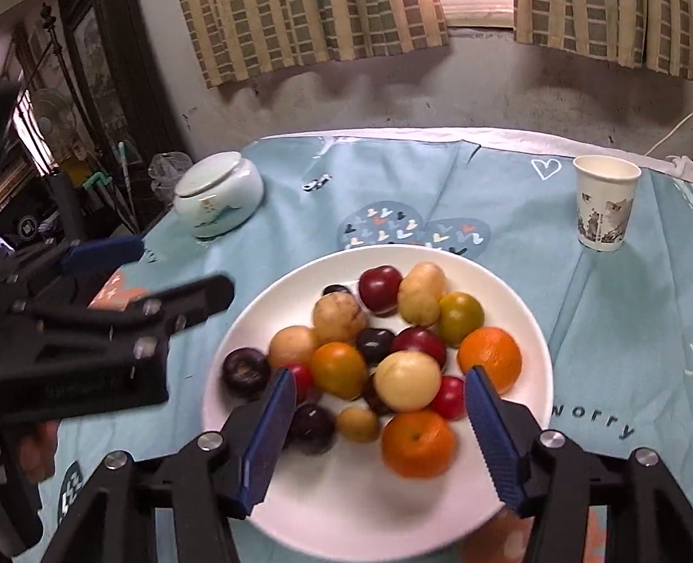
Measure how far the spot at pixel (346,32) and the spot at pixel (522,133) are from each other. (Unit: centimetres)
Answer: 53.7 cm
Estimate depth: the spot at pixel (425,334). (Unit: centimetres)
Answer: 22.5 cm
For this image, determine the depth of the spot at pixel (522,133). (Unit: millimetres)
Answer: 445 mm
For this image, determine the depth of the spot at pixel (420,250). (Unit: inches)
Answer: 11.6 in
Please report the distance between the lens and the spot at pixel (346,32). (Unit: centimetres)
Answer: 69.1 cm
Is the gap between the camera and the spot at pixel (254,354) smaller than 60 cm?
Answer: Yes
